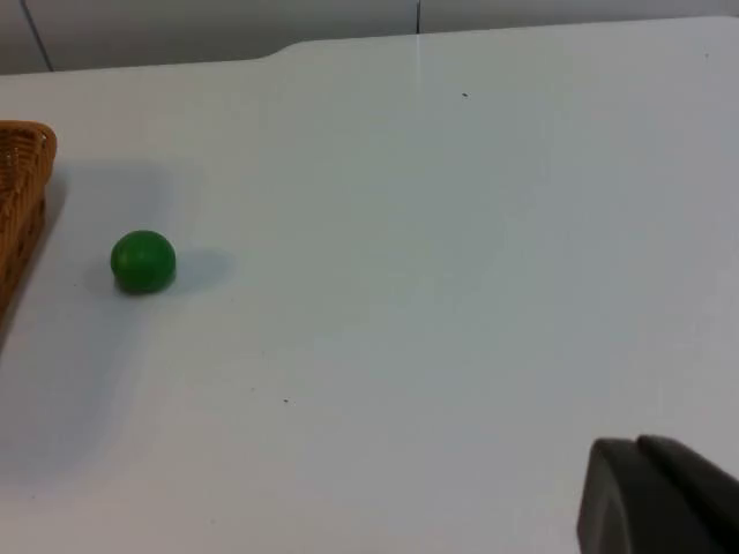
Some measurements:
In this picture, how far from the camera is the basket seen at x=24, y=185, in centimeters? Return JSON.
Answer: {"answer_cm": 49.1}
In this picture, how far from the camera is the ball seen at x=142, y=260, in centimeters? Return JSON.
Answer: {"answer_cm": 49.4}
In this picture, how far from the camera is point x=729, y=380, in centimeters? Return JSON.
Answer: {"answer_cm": 45.6}
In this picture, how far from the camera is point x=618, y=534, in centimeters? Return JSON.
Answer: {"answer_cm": 10.2}
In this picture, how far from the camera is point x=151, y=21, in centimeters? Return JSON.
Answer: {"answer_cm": 75.7}
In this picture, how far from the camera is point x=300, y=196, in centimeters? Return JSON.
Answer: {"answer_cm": 58.3}
